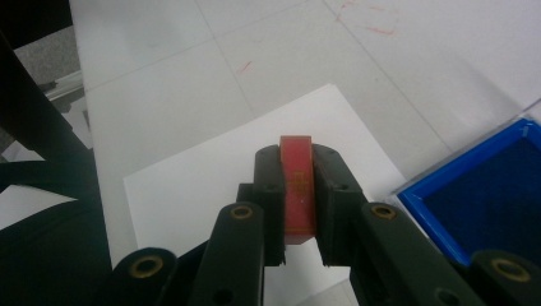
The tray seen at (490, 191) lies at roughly 13.1 cm from the camera.
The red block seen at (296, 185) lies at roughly 9.1 cm from the camera.
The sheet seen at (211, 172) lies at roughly 16.8 cm from the camera.
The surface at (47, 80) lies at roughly 99.1 cm from the camera.
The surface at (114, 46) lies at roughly 22.4 cm from the camera.
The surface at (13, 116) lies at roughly 30.8 cm from the camera.
